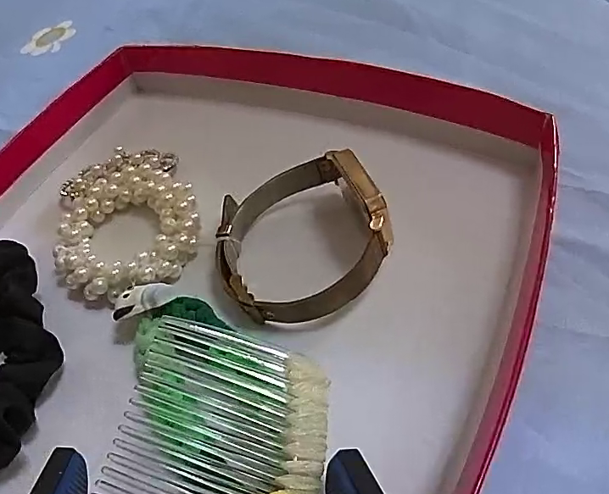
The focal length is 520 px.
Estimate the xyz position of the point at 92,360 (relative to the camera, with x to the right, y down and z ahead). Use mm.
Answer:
(-68, 36, 156)

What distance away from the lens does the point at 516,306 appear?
5.94 inches

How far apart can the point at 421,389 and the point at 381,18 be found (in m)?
0.220

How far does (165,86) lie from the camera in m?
0.255

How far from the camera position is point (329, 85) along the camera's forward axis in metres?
0.221

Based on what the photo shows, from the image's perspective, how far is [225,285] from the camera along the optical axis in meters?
0.163

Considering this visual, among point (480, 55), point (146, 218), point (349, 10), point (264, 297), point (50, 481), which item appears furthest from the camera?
point (349, 10)

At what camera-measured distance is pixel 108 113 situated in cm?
24.9

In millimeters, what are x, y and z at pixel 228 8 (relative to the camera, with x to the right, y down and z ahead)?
(-42, -156, 311)

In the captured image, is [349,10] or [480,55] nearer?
[480,55]

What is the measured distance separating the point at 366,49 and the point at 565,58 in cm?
10.9

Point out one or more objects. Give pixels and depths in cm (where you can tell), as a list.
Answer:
- black scrunchie [1,335]: 14.6 cm
- pearl bracelet [127,230]
- gold watch [301,243]: 18.2 cm
- red-rimmed tray [543,216]: 15.4 cm

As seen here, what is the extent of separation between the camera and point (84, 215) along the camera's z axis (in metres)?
0.189

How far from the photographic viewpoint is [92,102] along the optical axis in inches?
9.52

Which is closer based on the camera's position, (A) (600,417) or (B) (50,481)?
(B) (50,481)

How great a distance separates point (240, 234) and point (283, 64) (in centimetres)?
9.0

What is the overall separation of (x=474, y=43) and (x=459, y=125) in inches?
3.40

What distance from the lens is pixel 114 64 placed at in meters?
0.248
